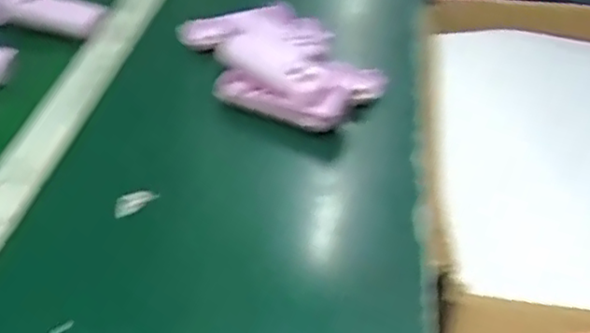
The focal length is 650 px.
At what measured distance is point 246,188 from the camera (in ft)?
2.362

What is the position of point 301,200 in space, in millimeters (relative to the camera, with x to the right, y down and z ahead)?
(6, 37, 714)

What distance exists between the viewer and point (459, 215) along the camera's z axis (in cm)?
96.7

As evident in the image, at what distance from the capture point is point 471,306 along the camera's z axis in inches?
17.59

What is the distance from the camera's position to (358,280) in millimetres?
763

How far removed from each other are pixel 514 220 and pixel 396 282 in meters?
0.286

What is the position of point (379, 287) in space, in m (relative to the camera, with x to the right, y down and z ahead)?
(0.096, 0.138, 0.766)

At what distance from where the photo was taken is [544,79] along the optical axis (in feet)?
2.639

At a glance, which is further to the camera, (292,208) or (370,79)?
(292,208)

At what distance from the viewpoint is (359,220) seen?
0.713 m

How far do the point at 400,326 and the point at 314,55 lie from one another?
0.361 meters

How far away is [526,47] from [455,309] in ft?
1.408

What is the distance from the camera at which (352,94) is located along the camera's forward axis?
578 millimetres

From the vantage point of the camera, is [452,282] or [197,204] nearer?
[452,282]

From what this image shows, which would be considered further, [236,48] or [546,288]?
[546,288]

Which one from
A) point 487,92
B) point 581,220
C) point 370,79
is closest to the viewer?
point 370,79

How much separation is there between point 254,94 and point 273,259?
0.264 meters

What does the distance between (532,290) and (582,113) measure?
12.27 inches

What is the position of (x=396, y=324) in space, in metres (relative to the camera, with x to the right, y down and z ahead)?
(0.117, 0.184, 0.786)

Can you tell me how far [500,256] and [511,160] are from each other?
0.539ft

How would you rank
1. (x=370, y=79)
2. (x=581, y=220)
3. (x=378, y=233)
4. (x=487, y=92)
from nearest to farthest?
(x=370, y=79) < (x=378, y=233) < (x=487, y=92) < (x=581, y=220)

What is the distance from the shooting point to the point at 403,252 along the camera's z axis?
73.1cm

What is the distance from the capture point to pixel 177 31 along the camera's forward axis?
0.657 metres
